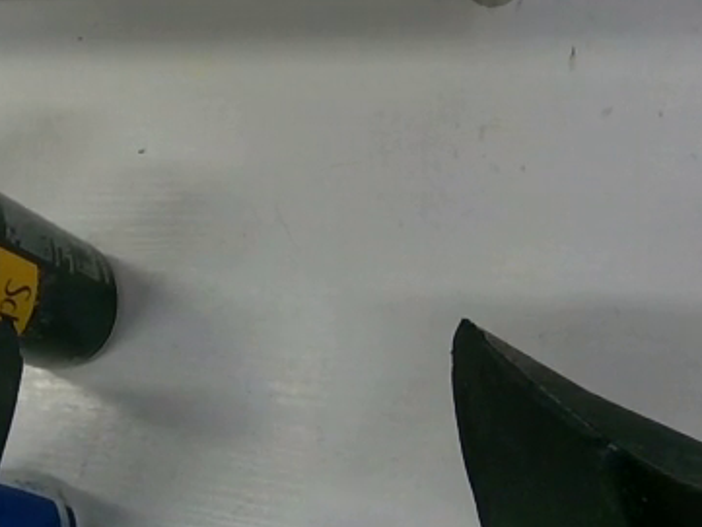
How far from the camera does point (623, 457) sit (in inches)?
3.41

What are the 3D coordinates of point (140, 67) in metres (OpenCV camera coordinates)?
(-0.102, -0.096, 0.363)

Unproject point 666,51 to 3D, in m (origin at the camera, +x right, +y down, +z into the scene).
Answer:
(0.130, -0.088, 0.332)

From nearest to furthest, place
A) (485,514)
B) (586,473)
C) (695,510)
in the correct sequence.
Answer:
(695,510) → (586,473) → (485,514)

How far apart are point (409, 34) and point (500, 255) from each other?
112 millimetres

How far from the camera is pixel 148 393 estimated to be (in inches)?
12.32

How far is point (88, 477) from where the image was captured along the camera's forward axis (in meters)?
0.305

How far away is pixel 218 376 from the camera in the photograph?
0.312 m

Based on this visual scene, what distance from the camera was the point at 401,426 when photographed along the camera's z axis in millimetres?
297

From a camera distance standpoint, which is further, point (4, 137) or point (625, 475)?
point (4, 137)

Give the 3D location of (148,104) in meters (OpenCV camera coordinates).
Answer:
(-0.096, -0.076, 0.356)

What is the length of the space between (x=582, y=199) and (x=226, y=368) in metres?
0.158

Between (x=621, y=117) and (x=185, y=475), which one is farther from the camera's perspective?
(x=621, y=117)

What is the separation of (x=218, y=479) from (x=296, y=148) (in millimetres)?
144

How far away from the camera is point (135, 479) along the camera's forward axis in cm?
30.3

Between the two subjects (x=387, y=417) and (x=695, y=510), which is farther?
(x=387, y=417)

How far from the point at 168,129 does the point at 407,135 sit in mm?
110

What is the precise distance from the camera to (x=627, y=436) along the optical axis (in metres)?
0.095

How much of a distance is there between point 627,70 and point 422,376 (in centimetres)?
15.4

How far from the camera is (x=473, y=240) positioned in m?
0.317

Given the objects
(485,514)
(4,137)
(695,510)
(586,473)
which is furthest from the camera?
(4,137)

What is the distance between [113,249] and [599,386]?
0.680ft

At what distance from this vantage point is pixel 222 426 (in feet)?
1.002
